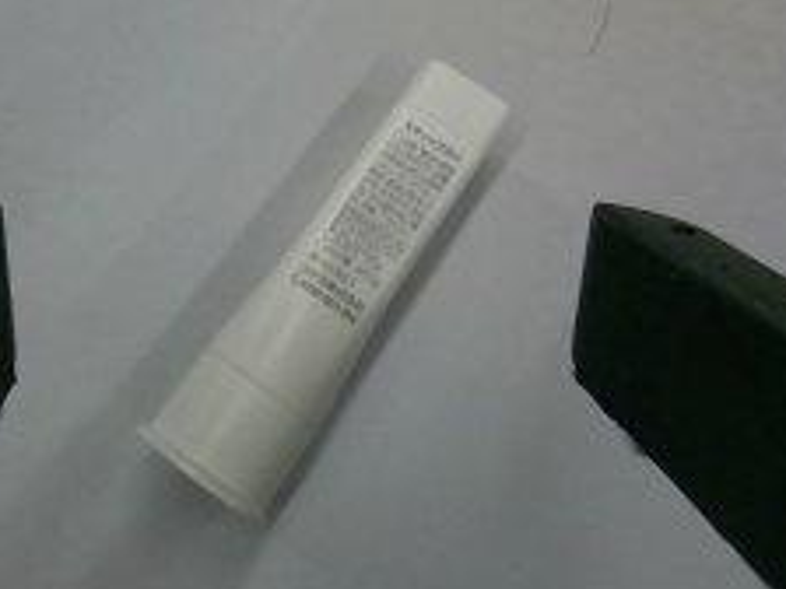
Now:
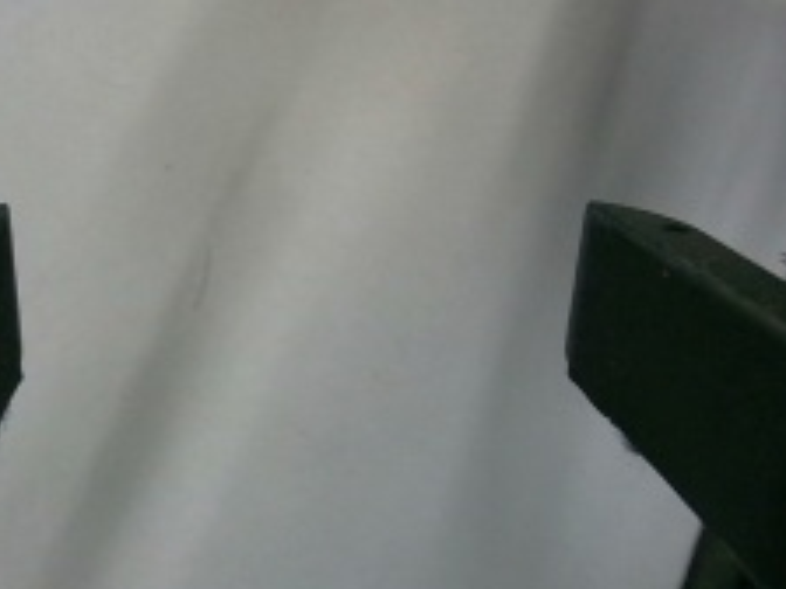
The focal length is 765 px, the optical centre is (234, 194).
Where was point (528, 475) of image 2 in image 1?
out of view
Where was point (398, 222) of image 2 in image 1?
out of view
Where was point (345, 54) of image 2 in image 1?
out of view
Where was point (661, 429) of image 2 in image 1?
on the gripper
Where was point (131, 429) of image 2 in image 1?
[508, 149]
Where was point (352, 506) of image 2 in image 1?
hidden
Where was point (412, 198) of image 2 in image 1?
out of view
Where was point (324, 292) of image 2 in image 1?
[719, 73]
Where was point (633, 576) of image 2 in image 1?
out of view
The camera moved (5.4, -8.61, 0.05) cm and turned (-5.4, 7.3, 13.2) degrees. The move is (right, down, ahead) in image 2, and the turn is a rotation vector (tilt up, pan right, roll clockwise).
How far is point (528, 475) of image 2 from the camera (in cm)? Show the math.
Match in image 1: out of view, so can't triangulate
Depth ≈ 16.9 cm
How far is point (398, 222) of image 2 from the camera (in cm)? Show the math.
Match in image 1: out of view, so can't triangulate
Depth ≈ 17.8 cm
